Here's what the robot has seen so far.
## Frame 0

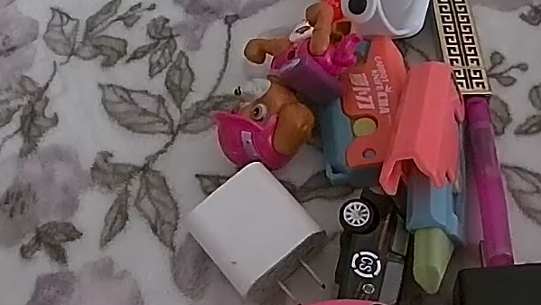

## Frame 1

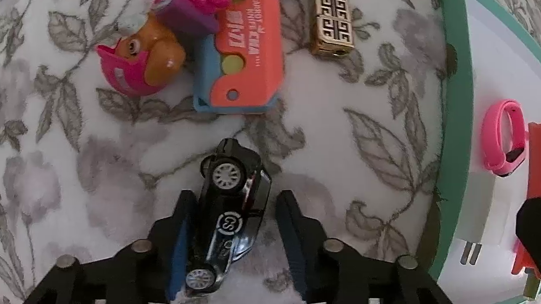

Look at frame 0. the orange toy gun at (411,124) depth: 8 inches
